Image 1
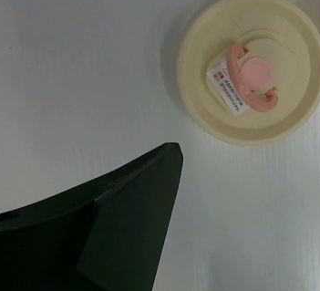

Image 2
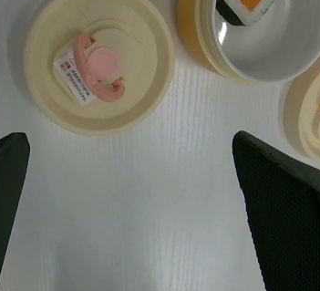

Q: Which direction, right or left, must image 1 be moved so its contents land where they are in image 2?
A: left
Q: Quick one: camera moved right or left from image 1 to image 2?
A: right
